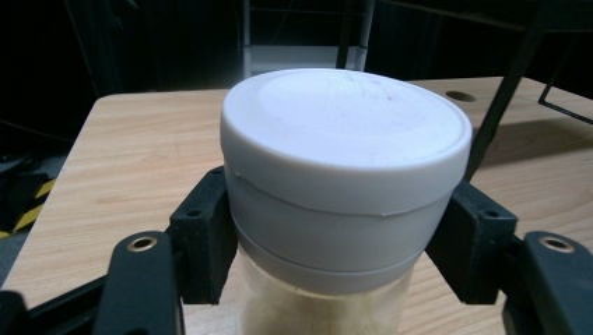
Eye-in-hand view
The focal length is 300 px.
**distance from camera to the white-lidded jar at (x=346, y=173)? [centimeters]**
About 5.3 cm

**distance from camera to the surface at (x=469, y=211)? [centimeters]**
About 7.1 cm

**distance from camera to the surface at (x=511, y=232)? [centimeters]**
About 6.8 cm

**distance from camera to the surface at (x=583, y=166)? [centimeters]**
About 40.6 cm

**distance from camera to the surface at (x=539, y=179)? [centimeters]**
About 37.3 cm

